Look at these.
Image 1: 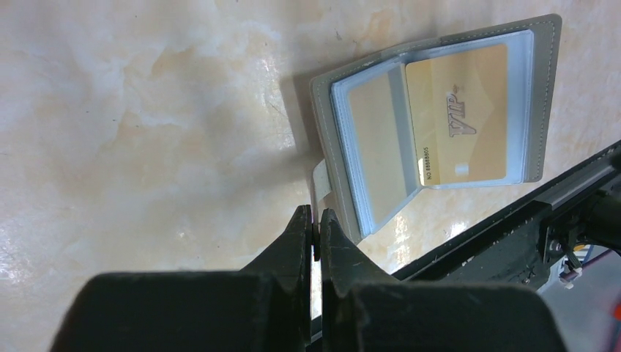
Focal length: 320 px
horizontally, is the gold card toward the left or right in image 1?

right

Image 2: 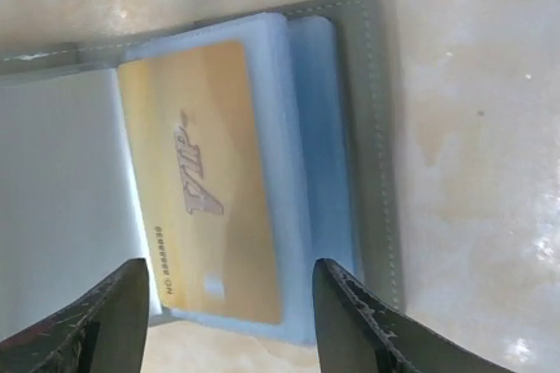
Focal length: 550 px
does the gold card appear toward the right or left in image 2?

left

